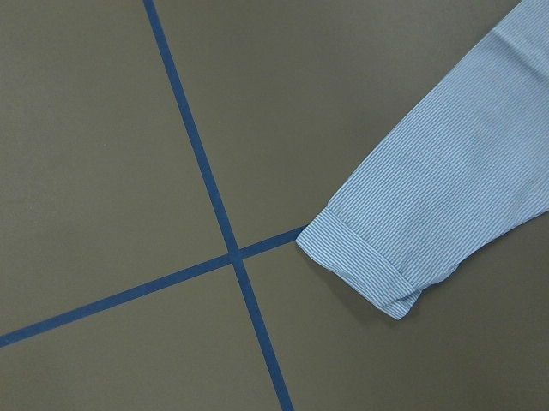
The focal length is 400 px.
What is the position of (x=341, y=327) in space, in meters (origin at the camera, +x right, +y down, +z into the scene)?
(0.059, 0.106, 0.354)

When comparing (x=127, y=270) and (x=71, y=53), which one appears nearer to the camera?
(x=127, y=270)

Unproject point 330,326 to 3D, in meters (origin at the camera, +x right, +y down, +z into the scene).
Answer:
(0.050, 0.106, 0.355)

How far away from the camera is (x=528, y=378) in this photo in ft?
1.12

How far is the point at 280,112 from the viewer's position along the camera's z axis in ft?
1.27

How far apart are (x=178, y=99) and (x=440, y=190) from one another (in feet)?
0.87

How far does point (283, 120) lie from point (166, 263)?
0.17 metres

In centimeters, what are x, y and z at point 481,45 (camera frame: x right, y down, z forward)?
(20.3, -16.0, 39.1)

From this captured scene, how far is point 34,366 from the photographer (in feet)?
1.17

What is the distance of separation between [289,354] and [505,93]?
1.048ft

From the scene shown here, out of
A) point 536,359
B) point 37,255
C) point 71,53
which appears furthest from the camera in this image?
point 71,53

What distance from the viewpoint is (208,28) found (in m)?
0.41

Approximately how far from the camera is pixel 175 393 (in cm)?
34.9

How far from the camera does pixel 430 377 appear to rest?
0.34m

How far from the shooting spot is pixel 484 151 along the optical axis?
37.3cm

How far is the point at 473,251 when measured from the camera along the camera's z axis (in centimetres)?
35.6

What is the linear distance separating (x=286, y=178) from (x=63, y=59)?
0.26m

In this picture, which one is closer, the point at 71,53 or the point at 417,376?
the point at 417,376

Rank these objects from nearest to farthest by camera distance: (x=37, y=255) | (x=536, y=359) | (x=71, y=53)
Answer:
(x=536, y=359), (x=37, y=255), (x=71, y=53)

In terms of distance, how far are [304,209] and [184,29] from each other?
0.22 meters

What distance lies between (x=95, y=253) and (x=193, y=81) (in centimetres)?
19.1

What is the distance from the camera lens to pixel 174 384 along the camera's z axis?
13.81 inches
